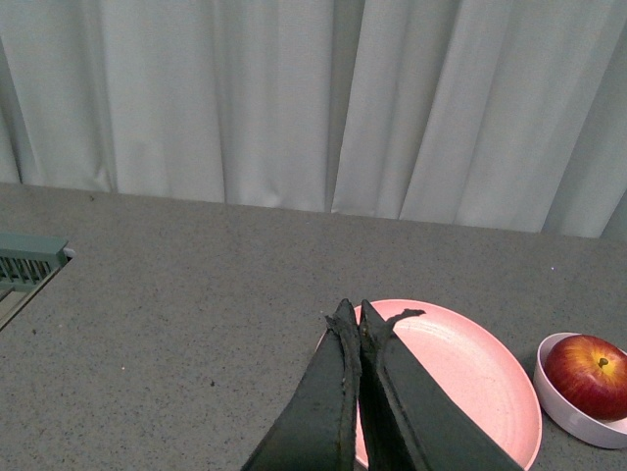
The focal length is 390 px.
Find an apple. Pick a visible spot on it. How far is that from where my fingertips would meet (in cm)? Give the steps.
Where the fingertips would meet: at (352, 313), depth ≈ 10.2 cm
Apple: at (584, 367), depth ≈ 37.2 cm
Forward = object depth − fingertip depth = 37.2 − 10.2 = 27.0 cm
Right of the fingertips ≈ 25.1 cm
Down from the fingertips ≈ 10.2 cm
Straight-line distance = √(forward² + right² + down²) = √(27.0² + 25.1² + 10.2²) = 38.2 cm
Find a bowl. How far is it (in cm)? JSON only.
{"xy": [603, 434], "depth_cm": 35.7}
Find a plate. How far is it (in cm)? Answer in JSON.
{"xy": [473, 367], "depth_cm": 43.8}
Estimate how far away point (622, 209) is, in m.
0.699
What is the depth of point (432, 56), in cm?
57.8
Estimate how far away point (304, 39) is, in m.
0.569
